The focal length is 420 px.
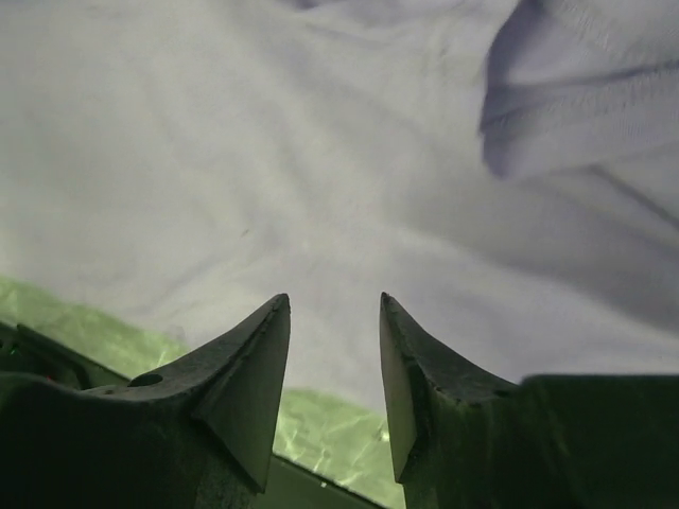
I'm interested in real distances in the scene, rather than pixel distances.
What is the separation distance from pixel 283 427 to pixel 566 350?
20.9cm

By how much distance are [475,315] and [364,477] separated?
16.7cm

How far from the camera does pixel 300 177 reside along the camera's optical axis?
0.194 m

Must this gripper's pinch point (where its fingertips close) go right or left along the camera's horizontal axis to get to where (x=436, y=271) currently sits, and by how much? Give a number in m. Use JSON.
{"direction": "right", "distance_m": 0.044}

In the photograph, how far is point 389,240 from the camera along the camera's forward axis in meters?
0.186

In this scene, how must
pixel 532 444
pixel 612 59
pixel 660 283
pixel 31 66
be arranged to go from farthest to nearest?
pixel 31 66
pixel 660 283
pixel 612 59
pixel 532 444

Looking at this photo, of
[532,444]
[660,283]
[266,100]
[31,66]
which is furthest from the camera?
[31,66]

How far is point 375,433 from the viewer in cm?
25.5

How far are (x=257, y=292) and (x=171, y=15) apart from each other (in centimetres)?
14.5

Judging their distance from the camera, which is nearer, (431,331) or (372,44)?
(372,44)

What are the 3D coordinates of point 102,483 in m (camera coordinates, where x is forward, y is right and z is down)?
(0.044, -0.026, 0.025)

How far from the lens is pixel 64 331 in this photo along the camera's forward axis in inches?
16.51

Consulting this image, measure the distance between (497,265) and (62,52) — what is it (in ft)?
0.837

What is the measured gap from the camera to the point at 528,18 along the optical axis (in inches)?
4.98

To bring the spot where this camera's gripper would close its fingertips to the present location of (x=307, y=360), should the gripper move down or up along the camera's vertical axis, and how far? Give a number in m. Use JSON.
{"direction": "down", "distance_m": 0.047}

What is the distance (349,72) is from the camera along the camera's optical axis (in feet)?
0.526

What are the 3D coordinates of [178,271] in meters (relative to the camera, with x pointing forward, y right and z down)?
(0.275, -0.112, 0.013)

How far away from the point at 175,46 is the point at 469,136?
14.1 centimetres

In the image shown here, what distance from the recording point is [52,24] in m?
0.222

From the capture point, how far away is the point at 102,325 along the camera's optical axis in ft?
1.212

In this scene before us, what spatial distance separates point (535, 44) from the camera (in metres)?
0.129

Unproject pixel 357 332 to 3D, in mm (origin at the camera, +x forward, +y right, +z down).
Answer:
(221, 5, 42)

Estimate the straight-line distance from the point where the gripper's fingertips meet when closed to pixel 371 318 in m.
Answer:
0.067

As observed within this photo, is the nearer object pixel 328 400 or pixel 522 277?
pixel 522 277

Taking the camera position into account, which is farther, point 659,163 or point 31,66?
point 31,66

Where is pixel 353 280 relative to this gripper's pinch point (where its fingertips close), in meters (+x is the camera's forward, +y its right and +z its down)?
(0.057, 0.008, -0.005)

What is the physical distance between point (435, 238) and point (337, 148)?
0.056 metres
